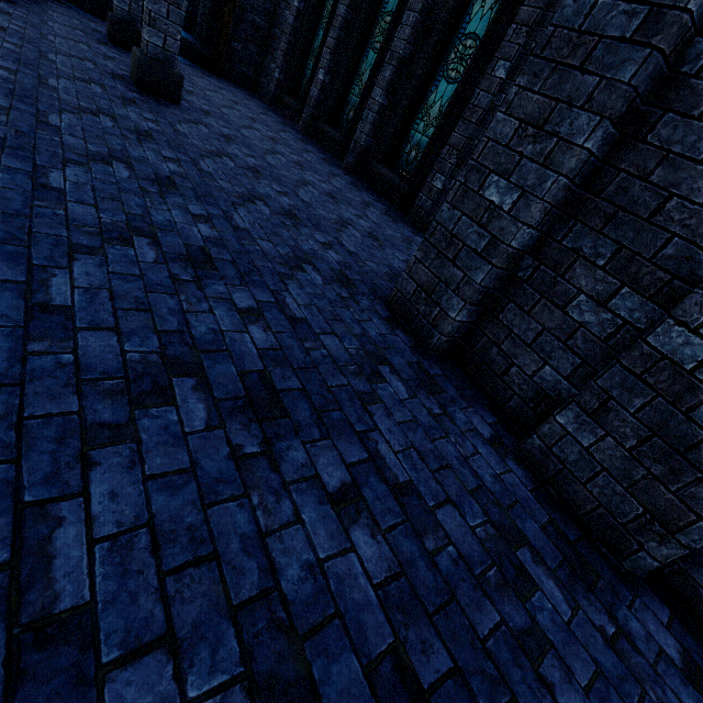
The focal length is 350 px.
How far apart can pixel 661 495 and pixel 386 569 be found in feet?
5.76

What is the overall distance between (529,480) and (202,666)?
7.51 ft

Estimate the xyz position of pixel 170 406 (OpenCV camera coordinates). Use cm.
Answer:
(-88, 27, 172)

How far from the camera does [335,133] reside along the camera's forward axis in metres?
9.78

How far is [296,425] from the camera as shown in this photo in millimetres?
1979

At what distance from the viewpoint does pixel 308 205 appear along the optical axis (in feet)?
17.4

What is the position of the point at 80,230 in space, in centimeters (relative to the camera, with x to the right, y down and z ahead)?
(-189, -85, 245)

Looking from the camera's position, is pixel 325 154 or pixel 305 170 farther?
pixel 325 154

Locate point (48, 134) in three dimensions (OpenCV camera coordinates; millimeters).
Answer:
(-2870, -2058, 3334)

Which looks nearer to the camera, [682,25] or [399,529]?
[399,529]

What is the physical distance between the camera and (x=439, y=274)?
3.25 meters

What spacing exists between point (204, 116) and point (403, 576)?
8154mm

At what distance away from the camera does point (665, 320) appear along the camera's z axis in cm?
207

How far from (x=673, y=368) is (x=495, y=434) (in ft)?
3.94

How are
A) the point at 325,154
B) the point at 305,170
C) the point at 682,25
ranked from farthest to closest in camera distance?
the point at 325,154, the point at 305,170, the point at 682,25

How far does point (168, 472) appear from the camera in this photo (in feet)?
4.86

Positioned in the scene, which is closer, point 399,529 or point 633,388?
point 399,529

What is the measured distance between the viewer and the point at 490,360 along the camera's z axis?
3.19 metres

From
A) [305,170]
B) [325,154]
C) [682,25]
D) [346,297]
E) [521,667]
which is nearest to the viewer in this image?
[521,667]

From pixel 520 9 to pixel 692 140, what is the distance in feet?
18.7

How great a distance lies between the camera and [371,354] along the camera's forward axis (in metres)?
2.91

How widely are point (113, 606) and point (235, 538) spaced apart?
16.4 inches

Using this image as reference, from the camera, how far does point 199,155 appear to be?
485 cm
